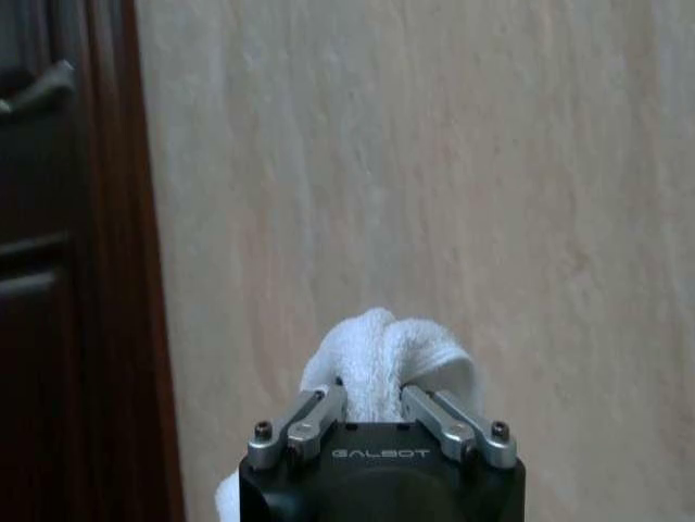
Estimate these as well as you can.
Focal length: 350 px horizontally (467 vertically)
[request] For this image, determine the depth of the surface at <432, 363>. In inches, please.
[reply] approximately 7.3 in
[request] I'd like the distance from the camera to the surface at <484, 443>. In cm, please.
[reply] approximately 13.0 cm
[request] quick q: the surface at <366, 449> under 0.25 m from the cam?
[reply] yes
